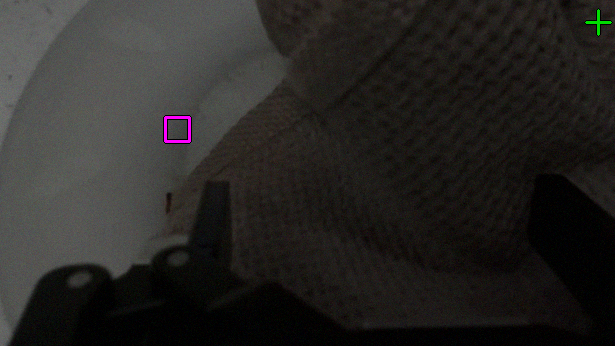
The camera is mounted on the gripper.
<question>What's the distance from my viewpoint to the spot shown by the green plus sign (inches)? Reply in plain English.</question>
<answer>I'd estimate 6.1in.</answer>
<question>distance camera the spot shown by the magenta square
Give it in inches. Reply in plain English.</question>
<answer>9.4in.</answer>
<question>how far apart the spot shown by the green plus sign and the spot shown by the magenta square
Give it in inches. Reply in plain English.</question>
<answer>Estimated: 6.3in.</answer>
